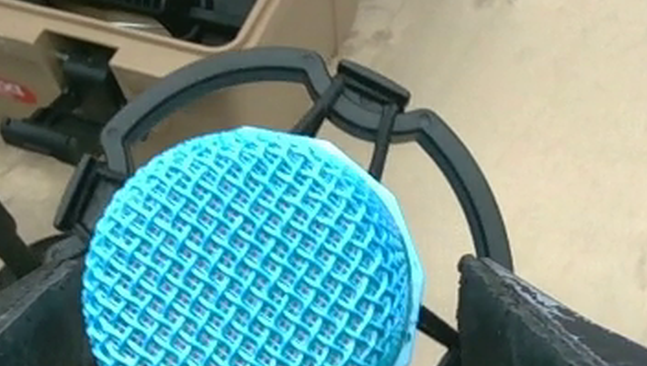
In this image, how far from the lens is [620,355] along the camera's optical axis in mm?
96

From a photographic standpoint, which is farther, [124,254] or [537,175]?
[537,175]

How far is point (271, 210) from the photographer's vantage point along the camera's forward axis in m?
0.12

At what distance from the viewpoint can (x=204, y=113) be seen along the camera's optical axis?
1.521 feet

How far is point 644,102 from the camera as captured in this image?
58.4 centimetres

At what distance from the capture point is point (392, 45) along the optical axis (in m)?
0.64

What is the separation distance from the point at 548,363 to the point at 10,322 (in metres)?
0.07

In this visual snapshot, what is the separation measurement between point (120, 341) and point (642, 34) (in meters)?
0.58

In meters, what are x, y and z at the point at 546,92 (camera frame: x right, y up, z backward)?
(0.162, 0.066, -0.596)

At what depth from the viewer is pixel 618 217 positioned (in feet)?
1.76

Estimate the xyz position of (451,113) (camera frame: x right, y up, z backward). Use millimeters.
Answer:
(92, 51, -594)

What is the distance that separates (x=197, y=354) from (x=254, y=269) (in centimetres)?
1.5

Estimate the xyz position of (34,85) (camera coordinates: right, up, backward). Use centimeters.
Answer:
(-18.9, 6.3, -50.8)

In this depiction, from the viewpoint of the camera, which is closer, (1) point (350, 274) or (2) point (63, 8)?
(1) point (350, 274)

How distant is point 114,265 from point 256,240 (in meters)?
0.02

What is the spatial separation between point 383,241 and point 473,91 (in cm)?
50.3

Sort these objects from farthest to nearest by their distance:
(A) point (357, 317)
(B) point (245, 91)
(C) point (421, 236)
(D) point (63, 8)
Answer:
(D) point (63, 8) > (C) point (421, 236) > (B) point (245, 91) > (A) point (357, 317)

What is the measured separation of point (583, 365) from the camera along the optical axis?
93 millimetres

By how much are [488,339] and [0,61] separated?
451 millimetres

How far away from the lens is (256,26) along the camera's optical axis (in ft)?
1.39

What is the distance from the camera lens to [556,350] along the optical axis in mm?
99

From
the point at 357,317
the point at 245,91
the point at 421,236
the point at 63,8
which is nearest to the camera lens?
the point at 357,317

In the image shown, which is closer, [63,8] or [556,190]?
[556,190]
